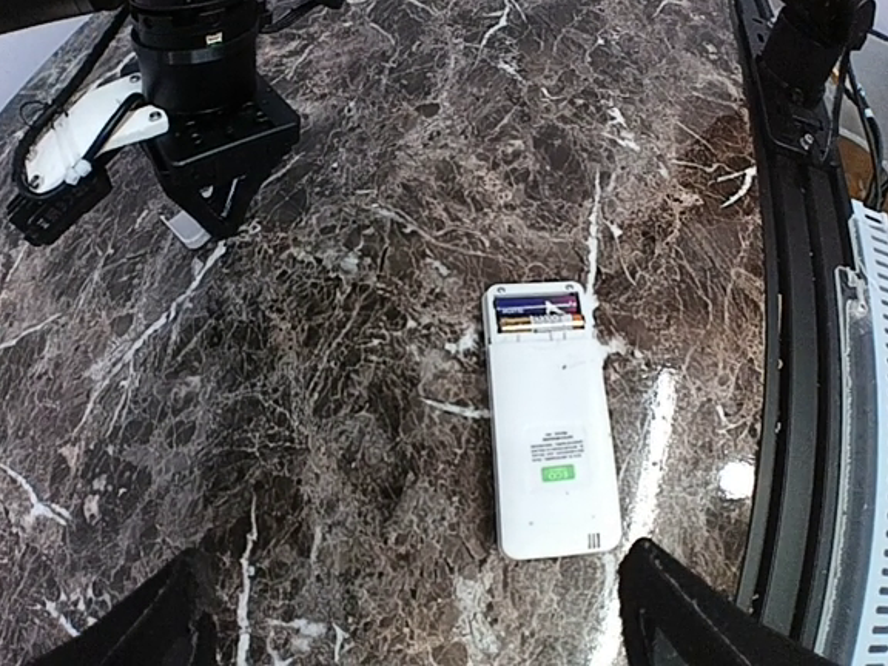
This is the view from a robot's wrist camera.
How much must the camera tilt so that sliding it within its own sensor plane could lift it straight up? 66°
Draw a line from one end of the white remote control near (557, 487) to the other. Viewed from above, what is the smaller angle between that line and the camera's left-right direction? 88°
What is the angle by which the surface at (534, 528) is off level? 1°
